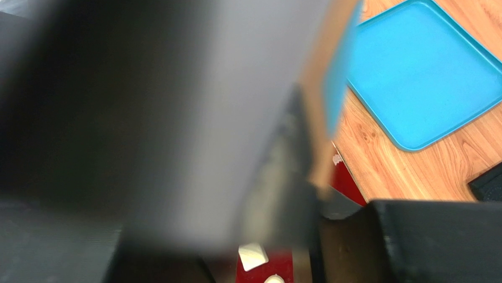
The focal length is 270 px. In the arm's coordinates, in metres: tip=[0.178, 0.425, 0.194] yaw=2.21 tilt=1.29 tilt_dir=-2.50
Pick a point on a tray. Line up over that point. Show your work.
Tray: at (427, 78)
Spot straight below the gripper: (268, 205)
Gap right in the picture ≈ 0.213 m
Gap up in the picture ≈ 0.159 m
Picture right, in the arm's axes = (cos(yaw), sin(yaw)) = (cos(2.21), sin(2.21)) = (-0.597, 0.803)
Picture up, in the arm's axes = (-sin(yaw), cos(yaw)) = (-0.803, -0.597)
Move = gap right × picture right + gap up × picture up = 0.213 × (-0.597, 0.803) + 0.159 × (-0.803, -0.597) = (-0.255, 0.076) m
Goal = tip + move = (0.178, 0.425) + (-0.255, 0.076) = (-0.077, 0.501) m
Length of the move = √((-0.255)² + 0.076²) = 0.266 m
Already lined up (within 0.02 m)? 0.266 ≥ 0.02, so no
